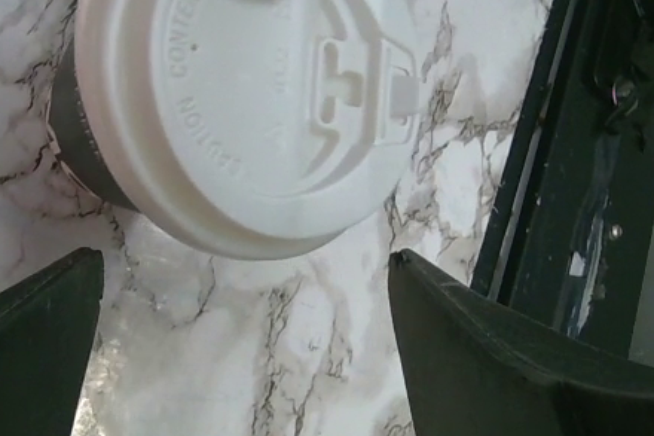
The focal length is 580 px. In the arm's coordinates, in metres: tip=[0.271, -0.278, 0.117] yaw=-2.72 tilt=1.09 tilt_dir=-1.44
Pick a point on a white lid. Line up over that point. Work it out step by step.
White lid: at (253, 116)
Where the gripper would land: (243, 265)
Offset right in the image: about -0.009 m
Offset up in the image: about 0.031 m
Image right, in the arm's axes = (cos(yaw), sin(yaw)) = (cos(-2.72), sin(-2.72)) = (-0.912, -0.409)
Image up, in the arm's axes = (-sin(yaw), cos(yaw)) = (0.409, -0.912)
Move = offset right * image right + offset up * image up = -0.009 * (-0.912, -0.409) + 0.031 * (0.409, -0.912) = (0.021, -0.025) m
New position = tip + move = (0.271, -0.278) + (0.021, -0.025) = (0.292, -0.303) m
Distance to move = sqrt(0.021^2 + (-0.025)^2) = 0.033 m
Lined up to begin with (within 0.02 m)? 0.033 >= 0.02, so no
